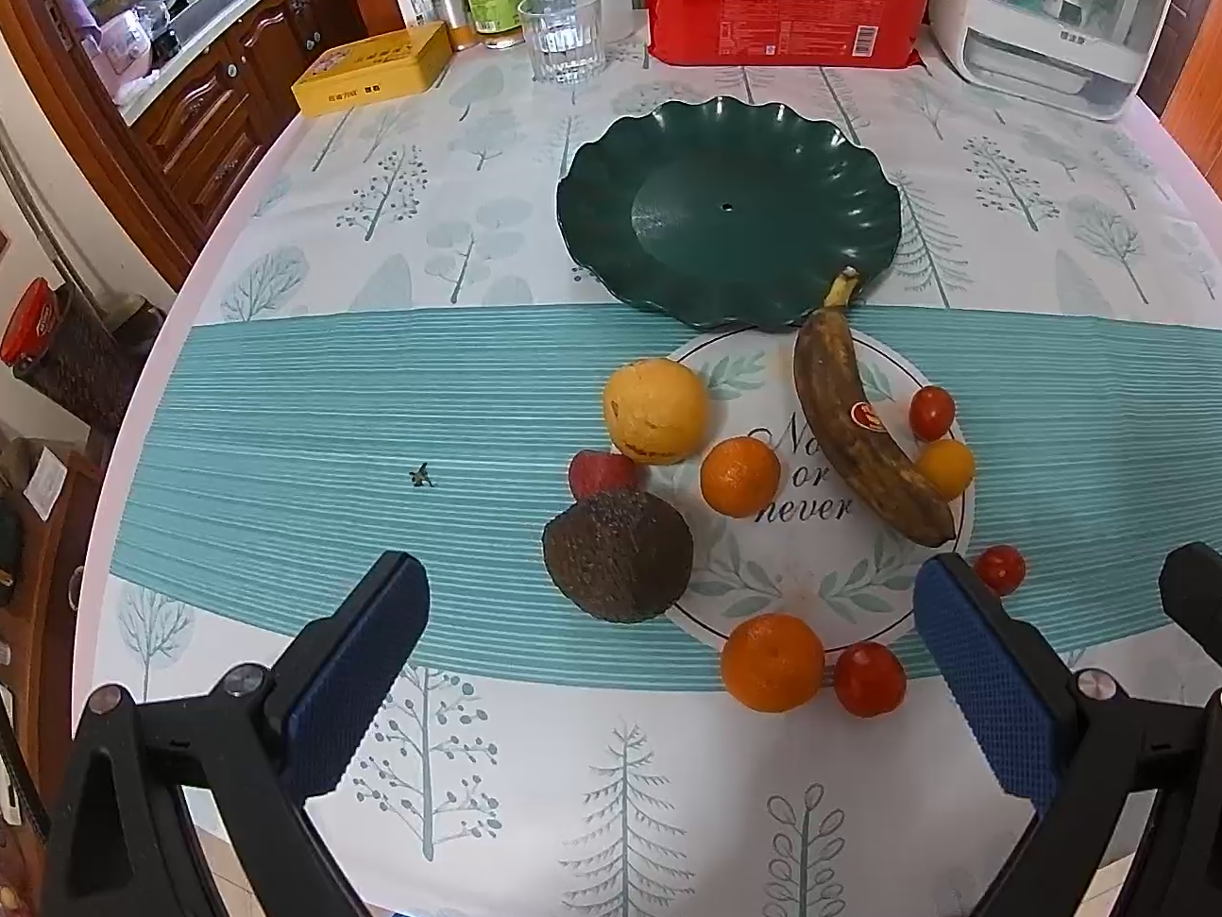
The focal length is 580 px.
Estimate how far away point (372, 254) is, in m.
0.408
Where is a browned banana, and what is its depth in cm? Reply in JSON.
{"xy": [862, 416], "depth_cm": 28.0}
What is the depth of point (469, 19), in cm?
56.0
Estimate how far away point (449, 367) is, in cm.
34.8
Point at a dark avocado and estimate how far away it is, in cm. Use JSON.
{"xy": [619, 554], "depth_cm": 23.2}
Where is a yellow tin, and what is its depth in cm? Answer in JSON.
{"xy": [373, 71], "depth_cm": 51.1}
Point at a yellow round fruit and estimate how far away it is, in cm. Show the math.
Pixel: (656, 411)
Endpoints: (602, 412), (710, 412)
Apparent size = 710 - 602 = 108 px
Real size ≈ 5.3 cm
Distance = focal length * real size / apparent size = 580 * 5.3 / 108 = 28.5 cm
